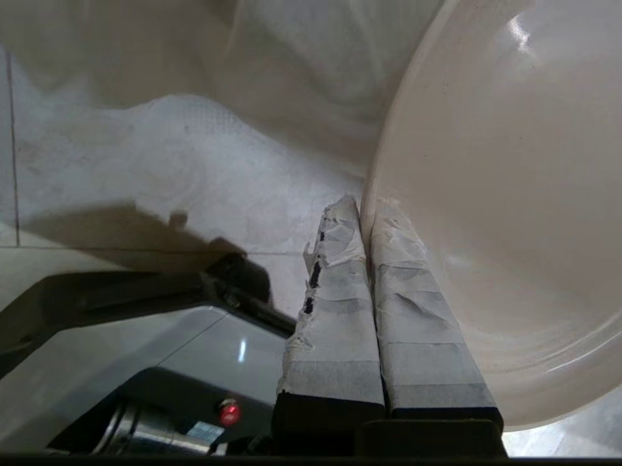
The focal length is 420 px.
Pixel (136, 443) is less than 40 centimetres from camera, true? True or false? false
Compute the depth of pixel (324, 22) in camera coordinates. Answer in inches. approx. 23.1 inches
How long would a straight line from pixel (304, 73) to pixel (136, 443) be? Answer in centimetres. approx. 54.3 centimetres
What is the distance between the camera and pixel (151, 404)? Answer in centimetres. approx. 51.1 centimetres
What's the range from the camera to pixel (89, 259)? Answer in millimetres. approx. 655 millimetres
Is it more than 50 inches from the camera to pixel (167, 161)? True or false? false
